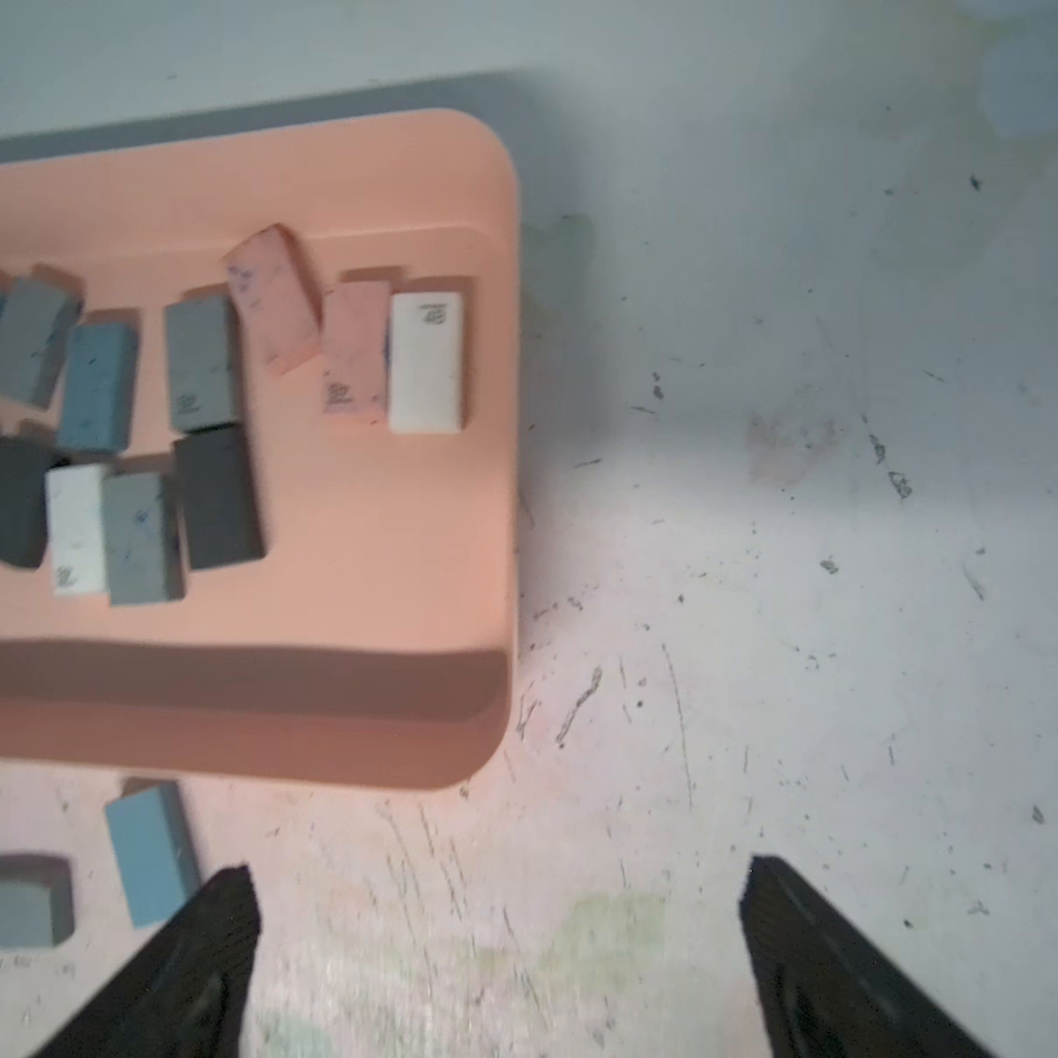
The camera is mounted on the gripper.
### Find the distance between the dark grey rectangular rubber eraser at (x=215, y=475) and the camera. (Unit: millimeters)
215 millimeters, roughly.

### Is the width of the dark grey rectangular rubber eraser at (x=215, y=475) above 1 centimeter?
yes

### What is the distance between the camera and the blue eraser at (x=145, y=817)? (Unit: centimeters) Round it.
That's 22 centimeters.

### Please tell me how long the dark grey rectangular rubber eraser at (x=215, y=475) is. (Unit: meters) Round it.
Looks like 0.05 meters.

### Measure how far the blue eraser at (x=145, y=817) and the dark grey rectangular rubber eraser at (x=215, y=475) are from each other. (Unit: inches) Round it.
5 inches or so.

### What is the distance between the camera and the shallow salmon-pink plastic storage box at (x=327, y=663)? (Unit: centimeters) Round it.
Somewhere near 22 centimeters.

